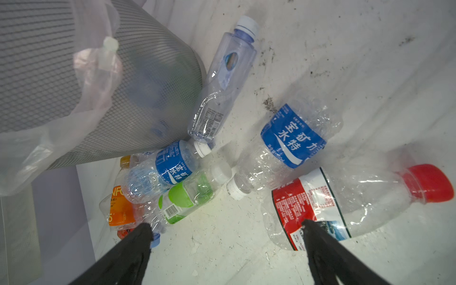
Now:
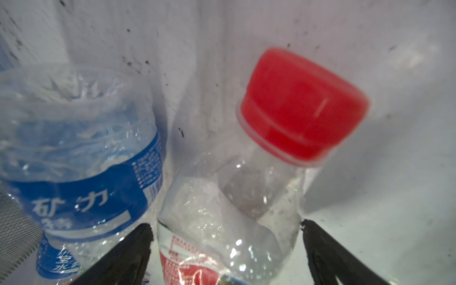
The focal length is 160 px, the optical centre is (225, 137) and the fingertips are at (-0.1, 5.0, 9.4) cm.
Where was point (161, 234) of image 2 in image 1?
[316, 177]
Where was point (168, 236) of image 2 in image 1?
[321, 183]
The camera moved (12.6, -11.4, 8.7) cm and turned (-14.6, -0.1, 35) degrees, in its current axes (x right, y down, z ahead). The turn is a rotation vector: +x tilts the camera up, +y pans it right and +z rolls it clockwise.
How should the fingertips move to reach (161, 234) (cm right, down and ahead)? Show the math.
Match in image 1: (316, 177)
Lens distortion: small
With the camera's turn undone = (316, 177) rotated by (14.6, 0.1, -35) degrees = (312, 78)
Shift in y = 78 - 234 = -156 px
Pixels from centre = 78 - 137 = -59 px
Depth = (focal length * move down - pixels from centre * move ahead) / shift = (160 * (-11.4) - (-59) * 8.7) / (-156) = (-1824 - (-513.3)) / (-156) = -1310.7 / (-156) = 8.4 cm
Right of the camera: about -3.4 cm
Down from the camera: about 4.8 cm
From the fingertips = (right, down, depth) - fingertips = (-3.4, 4.8, 8.4) - (-0.1, 5.0, 9.4) = (-3.3, -0.2, -1.0) cm
Would the fingertips close on that exact spot? maybe
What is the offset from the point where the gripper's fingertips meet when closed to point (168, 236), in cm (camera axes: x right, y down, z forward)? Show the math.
Match in image 1: (321, 183)
Lens distortion: small
With the camera's turn undone = (321, 183) rotated by (14.6, 0.1, -35) degrees = (319, 80)
Shift in y = 80 - 236 = -156 px
Pixels from centre = 80 - 137 = -57 px
Depth = (focal length * move down - pixels from centre * move ahead) / shift = (160 * (-11.4) - (-57) * 8.7) / (-156) = (-1824 - (-495.9)) / (-156) = -1328.1 / (-156) = 8.5 cm
Right of the camera: about -3.0 cm
Down from the camera: about 4.9 cm
From the fingertips = (right, down, depth) - fingertips = (-3.0, 4.9, 8.5) - (-0.1, 5.0, 9.4) = (-2.9, -0.1, -0.9) cm
Would the fingertips close on that exact spot? maybe
